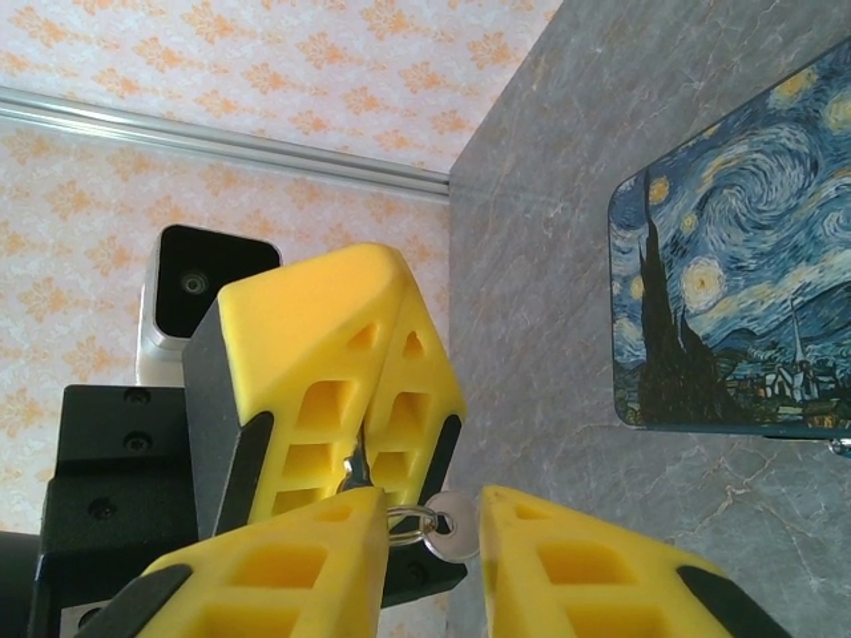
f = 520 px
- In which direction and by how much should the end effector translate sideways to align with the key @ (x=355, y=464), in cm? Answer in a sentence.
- Measured left/right from the fingertips, the key @ (x=355, y=464) sits 1.5cm to the left.
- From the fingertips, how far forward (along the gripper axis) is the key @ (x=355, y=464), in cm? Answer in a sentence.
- The forward distance from the fingertips along the tool axis to the key @ (x=355, y=464) is 1.2cm.
